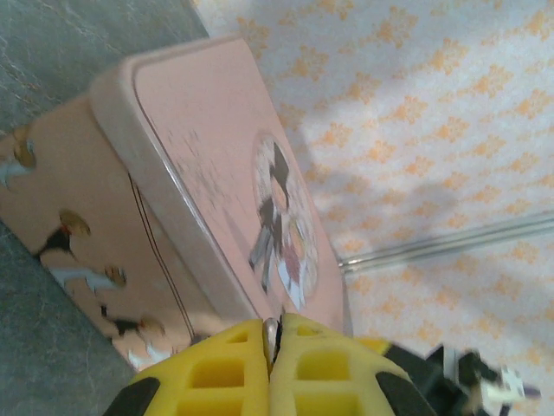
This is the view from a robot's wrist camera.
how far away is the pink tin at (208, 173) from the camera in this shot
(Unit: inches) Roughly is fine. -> approximately 5 inches
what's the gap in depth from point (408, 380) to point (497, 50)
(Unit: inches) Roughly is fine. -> approximately 17 inches
